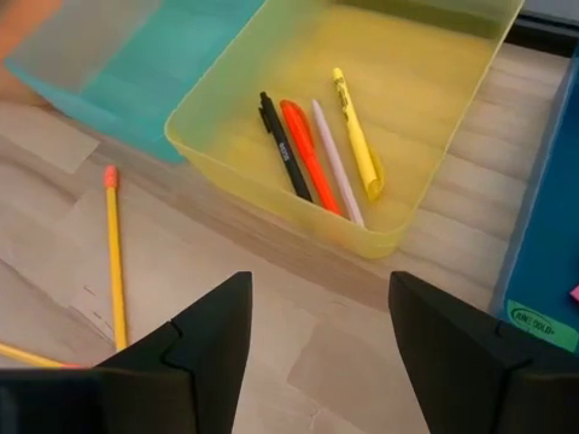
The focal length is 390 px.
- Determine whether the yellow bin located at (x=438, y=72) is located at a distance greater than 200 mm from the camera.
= yes
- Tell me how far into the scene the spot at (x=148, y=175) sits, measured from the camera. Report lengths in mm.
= 355
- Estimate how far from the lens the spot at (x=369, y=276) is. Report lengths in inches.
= 11.0
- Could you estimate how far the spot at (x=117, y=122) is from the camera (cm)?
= 31.9
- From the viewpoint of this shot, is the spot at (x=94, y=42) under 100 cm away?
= yes
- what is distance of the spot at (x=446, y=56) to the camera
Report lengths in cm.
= 35.4
